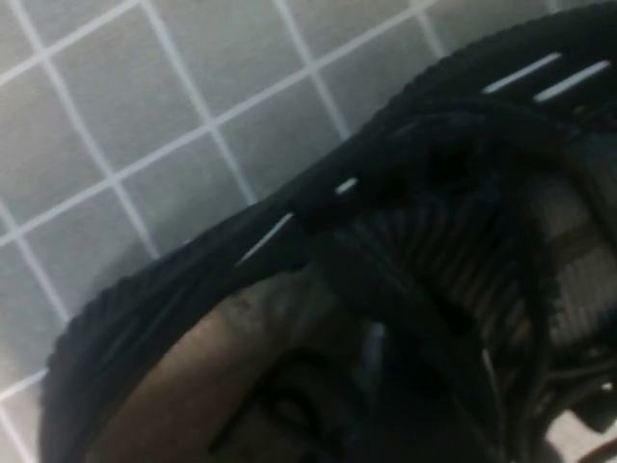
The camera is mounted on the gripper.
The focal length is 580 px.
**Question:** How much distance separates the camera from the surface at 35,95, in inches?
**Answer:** About 7.9 in

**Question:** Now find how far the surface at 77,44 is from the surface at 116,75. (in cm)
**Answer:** About 1.6 cm

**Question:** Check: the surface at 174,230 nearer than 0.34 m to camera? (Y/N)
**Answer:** Y

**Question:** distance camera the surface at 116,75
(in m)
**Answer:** About 0.199 m

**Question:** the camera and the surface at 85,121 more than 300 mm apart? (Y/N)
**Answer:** N

